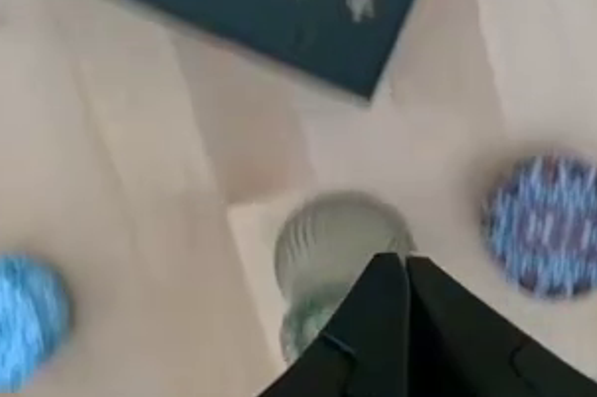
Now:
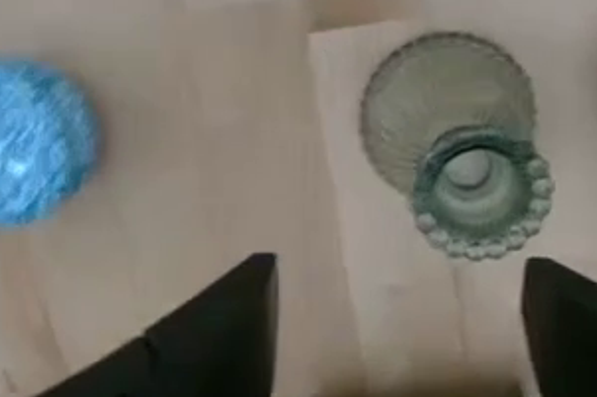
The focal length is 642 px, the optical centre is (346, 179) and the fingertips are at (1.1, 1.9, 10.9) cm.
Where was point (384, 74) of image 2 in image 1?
[288, 233]
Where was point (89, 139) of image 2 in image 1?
[60, 309]
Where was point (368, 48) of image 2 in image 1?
[273, 214]
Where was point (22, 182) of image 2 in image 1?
[7, 354]
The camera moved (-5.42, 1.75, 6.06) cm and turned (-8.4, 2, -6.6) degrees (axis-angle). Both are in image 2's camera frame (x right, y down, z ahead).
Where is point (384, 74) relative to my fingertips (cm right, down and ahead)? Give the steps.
Same point in image 1: (288, 233)
Lens distortion: small
Without the rotation = (288, 233) rotated by (8.4, -2, 6.6) degrees = (265, 131)
Parallax in x = 265 - 384 = -119 px
Pixels from centre = 265 - 346 = -81 px
Depth = (focal length * move right - pixels from centre * move ahead) / parallax = (642 * (-5.42) - (-81) * 6.06) / (-119) = (-3479.64 - (-490.86)) / (-119) = -2988.78 / (-119) = 25.1 cm
Right of the camera = (x - centre x) * depth / focal length = (384 - 346) * 25.1 / 642 = 1.5 cm
Down from the camera = (y - centre y) * depth / focal length = (74 - 179) * 25.1 / 642 = -4.1 cm
Offset = (right, down, depth) - fingertips = (1.5, -4.1, 25.1) - (1.1, 1.9, 10.9) = (0.4, -6.0, 14.2) cm
Between the fingers? no
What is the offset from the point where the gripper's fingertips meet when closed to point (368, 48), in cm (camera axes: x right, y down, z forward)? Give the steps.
Same point in image 1: (273, 214)
Lens distortion: small
Without the rotation = (273, 214) rotated by (8.4, -2, 6.6) degrees = (252, 110)
Parallax in x = 252 - 368 = -116 px
Pixels from centre = 252 - 346 = -94 px
Depth = (focal length * move right - pixels from centre * move ahead) / parallax = (642 * (-5.42) - (-94) * 6.06) / (-116) = (-3479.64 - (-569.64)) / (-116) = -2910 / (-116) = 25.1 cm
Right of the camera = (x - centre x) * depth / focal length = (368 - 346) * 25.1 / 642 = 0.9 cm
Down from the camera = (y - centre y) * depth / focal length = (48 - 179) * 25.1 / 642 = -5.1 cm
Offset = (right, down, depth) - fingertips = (0.9, -5.1, 25.1) - (1.1, 1.9, 10.9) = (-0.2, -7.0, 14.2) cm
Between the fingers? no
